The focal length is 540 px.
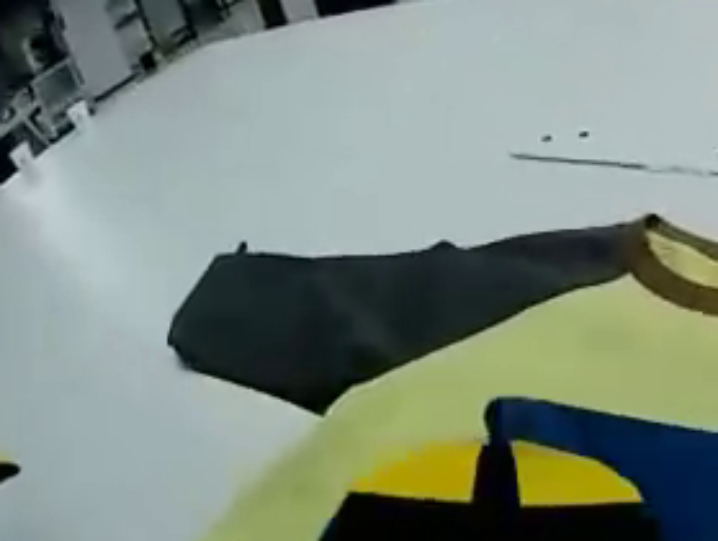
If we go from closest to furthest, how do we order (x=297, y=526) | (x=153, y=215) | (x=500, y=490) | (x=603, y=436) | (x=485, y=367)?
(x=500, y=490), (x=603, y=436), (x=297, y=526), (x=485, y=367), (x=153, y=215)

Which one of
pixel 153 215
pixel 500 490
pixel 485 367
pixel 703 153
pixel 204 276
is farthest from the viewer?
pixel 153 215

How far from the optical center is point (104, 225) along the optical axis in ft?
2.334

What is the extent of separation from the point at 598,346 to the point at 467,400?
0.075m

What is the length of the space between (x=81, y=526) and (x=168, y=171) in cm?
56.6

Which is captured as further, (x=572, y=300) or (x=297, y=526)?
(x=572, y=300)

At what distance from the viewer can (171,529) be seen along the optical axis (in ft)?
0.946

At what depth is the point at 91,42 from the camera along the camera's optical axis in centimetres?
518.6

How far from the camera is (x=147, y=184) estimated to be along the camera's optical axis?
2.518 feet

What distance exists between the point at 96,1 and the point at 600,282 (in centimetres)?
643.8

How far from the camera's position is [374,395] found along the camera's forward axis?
30.2cm

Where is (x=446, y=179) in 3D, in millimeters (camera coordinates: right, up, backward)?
(75, 79, -459)

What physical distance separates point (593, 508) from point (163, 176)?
0.783 meters

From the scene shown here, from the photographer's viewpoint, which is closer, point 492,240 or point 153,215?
point 492,240

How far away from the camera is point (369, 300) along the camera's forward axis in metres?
0.367

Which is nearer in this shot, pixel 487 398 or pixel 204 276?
pixel 487 398

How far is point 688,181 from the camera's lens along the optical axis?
33.3cm

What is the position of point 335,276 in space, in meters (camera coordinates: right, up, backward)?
(-0.017, -0.005, -0.400)

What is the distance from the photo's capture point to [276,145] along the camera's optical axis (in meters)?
0.671

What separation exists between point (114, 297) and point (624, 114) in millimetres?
537

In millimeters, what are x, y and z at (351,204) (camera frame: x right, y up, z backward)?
(-7, 58, -483)

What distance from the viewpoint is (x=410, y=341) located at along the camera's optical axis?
32.4 centimetres

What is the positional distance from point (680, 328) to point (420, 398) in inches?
5.64
